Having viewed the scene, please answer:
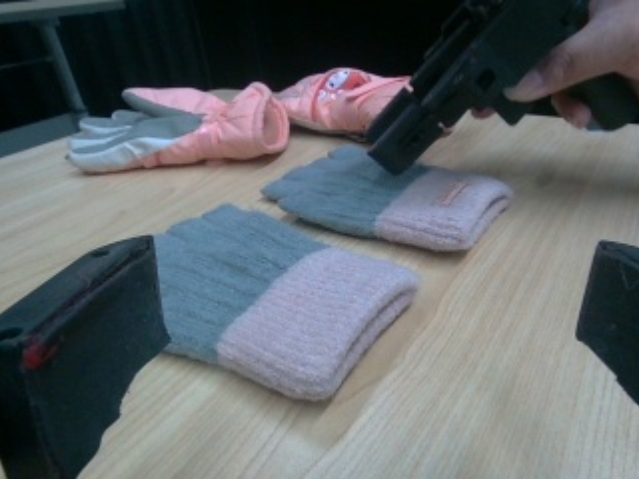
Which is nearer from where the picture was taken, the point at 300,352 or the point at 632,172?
the point at 300,352

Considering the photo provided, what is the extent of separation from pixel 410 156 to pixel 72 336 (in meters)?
0.21

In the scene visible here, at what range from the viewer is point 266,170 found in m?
0.35

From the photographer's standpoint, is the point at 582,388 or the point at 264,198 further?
the point at 264,198

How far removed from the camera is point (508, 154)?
1.105 ft

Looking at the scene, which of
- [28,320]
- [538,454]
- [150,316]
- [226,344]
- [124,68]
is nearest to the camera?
[28,320]

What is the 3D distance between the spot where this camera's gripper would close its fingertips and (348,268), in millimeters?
81

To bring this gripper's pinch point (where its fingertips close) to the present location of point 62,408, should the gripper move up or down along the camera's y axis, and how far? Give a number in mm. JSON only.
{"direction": "down", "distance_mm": 18}

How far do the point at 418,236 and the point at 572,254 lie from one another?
0.257 feet

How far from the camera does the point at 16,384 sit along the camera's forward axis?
0.188 feet

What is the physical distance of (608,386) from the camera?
0.494 ft

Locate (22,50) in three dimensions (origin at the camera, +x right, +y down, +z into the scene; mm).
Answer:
(-953, -607, 1394)

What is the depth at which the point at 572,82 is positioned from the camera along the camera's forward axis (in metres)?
0.22

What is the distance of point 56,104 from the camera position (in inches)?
59.95

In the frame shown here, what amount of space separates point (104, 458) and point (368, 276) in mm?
117

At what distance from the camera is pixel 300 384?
0.15m

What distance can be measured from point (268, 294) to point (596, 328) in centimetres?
12.9

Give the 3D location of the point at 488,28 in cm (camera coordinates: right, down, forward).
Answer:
(7.9, -9.9, 20.1)

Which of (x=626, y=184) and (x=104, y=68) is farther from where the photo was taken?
(x=104, y=68)

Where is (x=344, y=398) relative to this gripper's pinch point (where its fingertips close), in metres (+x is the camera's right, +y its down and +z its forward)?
(-0.004, 0.052, 0.046)

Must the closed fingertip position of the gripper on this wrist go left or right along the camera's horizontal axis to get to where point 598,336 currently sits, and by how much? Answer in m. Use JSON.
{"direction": "right", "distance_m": 0.044}

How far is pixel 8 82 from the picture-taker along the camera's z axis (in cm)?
139.2

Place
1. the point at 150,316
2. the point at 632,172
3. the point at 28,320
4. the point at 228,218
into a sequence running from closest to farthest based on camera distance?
the point at 28,320
the point at 150,316
the point at 228,218
the point at 632,172

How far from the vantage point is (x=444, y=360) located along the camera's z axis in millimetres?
168

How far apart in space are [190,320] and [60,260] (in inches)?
5.09

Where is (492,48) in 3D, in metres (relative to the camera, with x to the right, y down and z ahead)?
(0.082, -0.090, 0.202)
